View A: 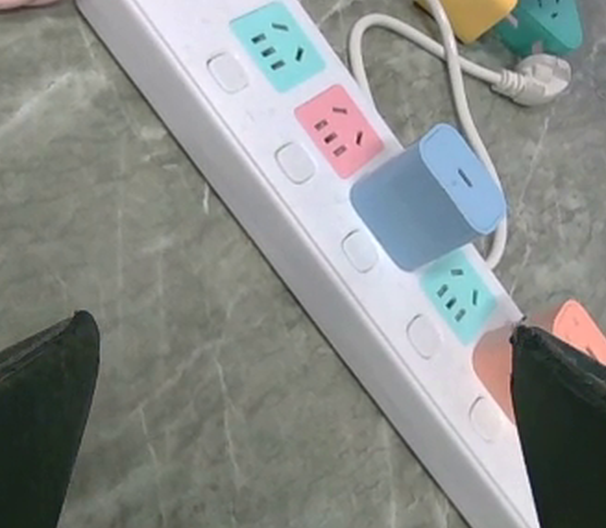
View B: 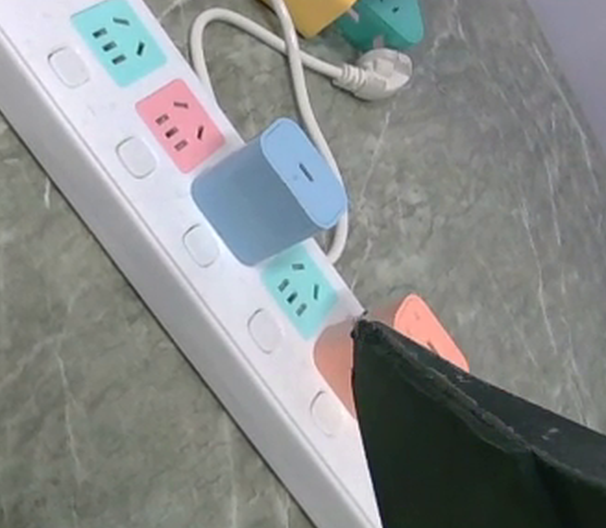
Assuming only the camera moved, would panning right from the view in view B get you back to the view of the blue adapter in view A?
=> no
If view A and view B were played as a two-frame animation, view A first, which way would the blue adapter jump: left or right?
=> left
